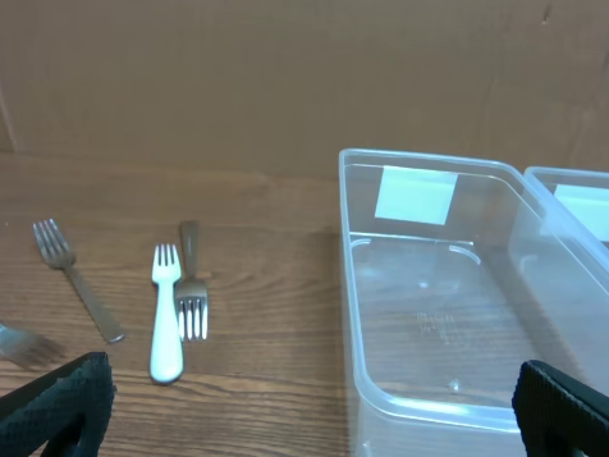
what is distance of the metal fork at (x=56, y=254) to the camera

about 39.6 cm

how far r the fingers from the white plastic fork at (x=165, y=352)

about 24.0 cm

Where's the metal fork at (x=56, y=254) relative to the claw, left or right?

left

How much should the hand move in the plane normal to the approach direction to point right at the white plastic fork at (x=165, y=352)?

10.9 cm left; 14.2 cm down

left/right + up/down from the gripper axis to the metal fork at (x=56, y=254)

24.9 cm left; 12.5 cm down

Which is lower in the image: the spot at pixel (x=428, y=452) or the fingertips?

the spot at pixel (x=428, y=452)

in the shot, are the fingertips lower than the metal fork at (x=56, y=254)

yes

